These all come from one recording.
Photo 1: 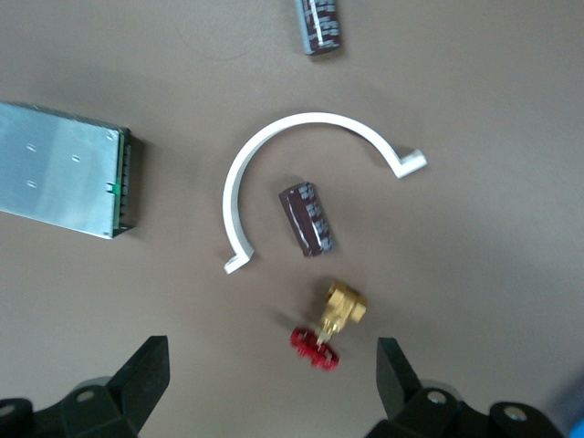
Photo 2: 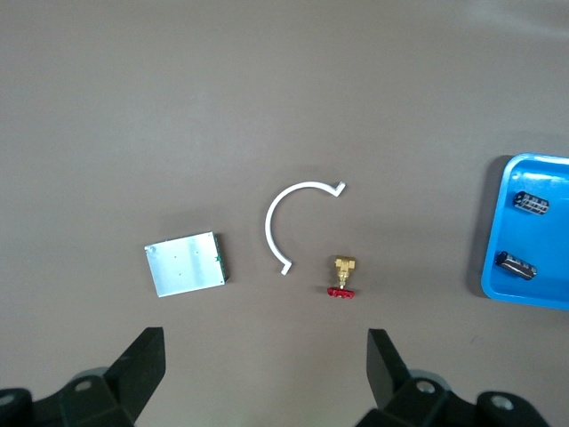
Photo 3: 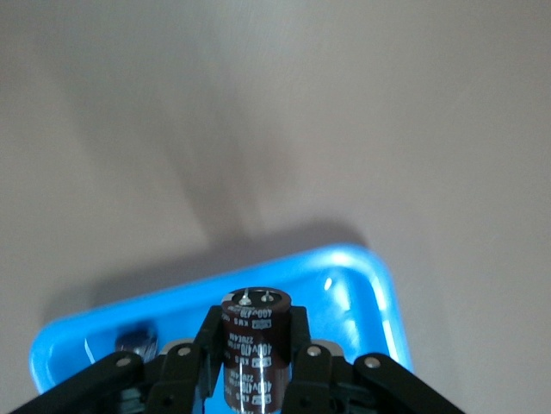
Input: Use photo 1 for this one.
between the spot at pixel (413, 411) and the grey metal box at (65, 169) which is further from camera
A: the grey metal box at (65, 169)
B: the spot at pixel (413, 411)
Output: A: the grey metal box at (65, 169)
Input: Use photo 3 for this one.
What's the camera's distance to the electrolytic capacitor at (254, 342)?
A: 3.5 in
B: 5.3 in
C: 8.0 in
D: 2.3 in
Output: B: 5.3 in
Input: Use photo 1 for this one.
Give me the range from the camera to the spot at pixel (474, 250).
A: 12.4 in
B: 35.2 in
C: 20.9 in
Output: A: 12.4 in
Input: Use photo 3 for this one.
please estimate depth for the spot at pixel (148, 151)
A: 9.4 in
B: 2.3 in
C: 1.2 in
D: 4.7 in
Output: A: 9.4 in
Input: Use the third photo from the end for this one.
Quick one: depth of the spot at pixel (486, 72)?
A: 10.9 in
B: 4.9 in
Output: A: 10.9 in
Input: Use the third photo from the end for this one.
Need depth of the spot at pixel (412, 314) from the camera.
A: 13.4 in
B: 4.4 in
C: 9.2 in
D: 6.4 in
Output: A: 13.4 in
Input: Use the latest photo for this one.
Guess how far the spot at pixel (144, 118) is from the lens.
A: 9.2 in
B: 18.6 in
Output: A: 9.2 in
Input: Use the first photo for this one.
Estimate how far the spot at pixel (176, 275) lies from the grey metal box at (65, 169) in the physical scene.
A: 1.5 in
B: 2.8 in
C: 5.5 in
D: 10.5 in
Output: C: 5.5 in
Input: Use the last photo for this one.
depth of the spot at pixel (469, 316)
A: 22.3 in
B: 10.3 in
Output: B: 10.3 in
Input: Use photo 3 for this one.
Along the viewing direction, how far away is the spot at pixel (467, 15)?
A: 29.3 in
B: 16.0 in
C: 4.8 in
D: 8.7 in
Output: D: 8.7 in
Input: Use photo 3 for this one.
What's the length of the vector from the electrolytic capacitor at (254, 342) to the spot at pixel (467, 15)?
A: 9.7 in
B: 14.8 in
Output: A: 9.7 in
